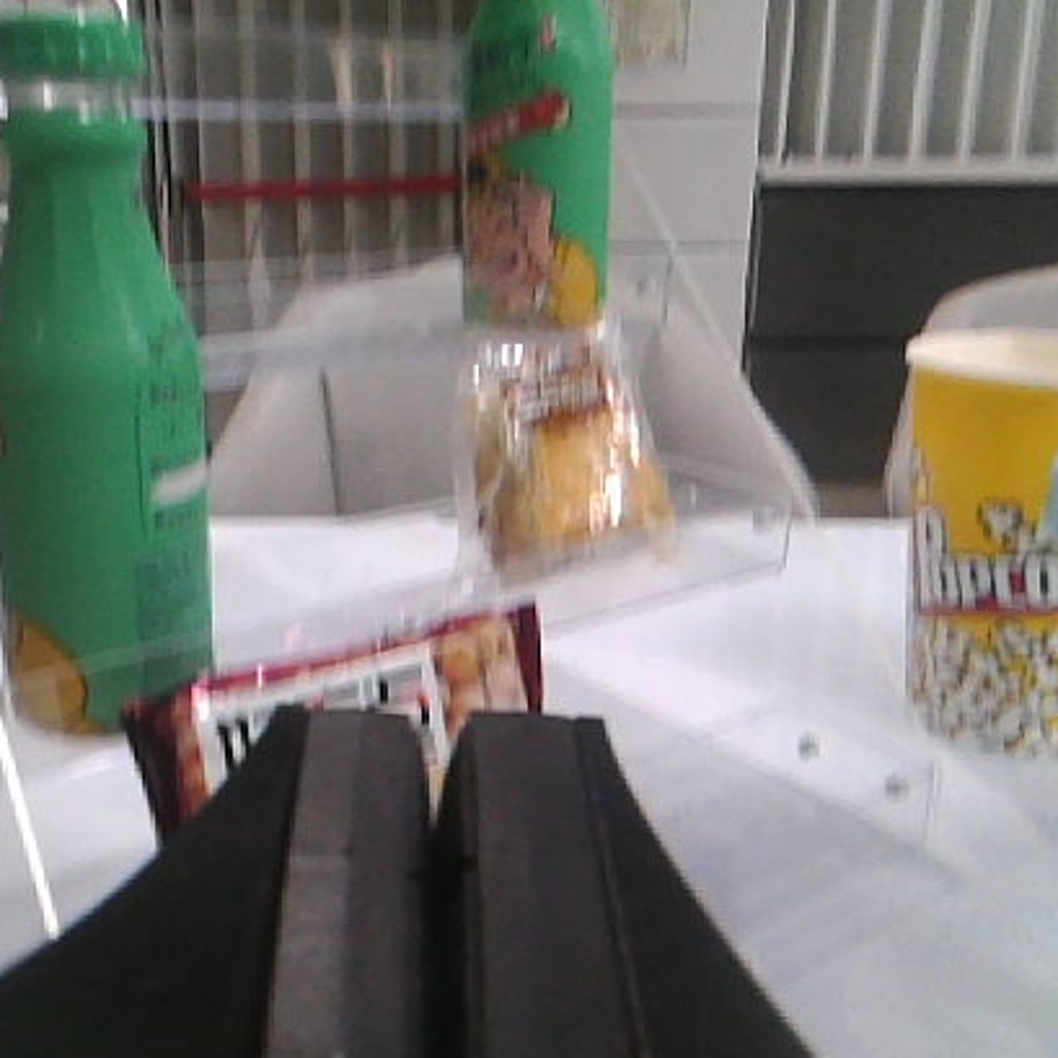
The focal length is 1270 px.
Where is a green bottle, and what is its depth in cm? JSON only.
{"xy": [89, 358], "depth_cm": 35.5}
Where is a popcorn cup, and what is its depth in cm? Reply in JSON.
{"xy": [1010, 604], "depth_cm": 56.8}
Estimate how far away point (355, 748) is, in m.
0.107
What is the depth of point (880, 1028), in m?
0.412
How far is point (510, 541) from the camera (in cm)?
49.0
